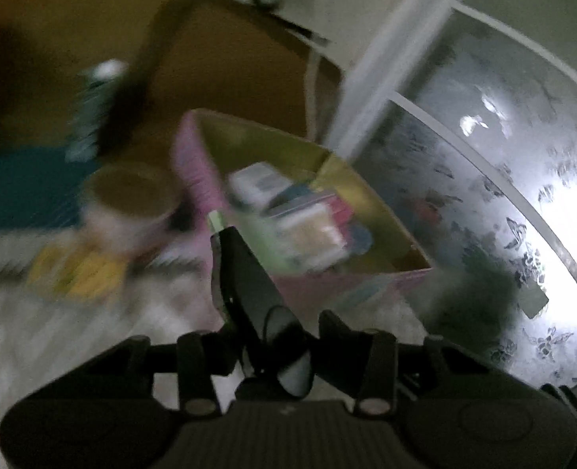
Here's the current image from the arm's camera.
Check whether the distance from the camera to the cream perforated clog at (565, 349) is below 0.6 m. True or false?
This image doesn't seem to have a cream perforated clog in it.
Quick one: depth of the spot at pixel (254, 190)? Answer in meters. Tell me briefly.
0.369 m or so.
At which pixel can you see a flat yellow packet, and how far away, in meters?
(78, 267), 0.188 m
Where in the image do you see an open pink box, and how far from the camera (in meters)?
(200, 168), 0.292 m
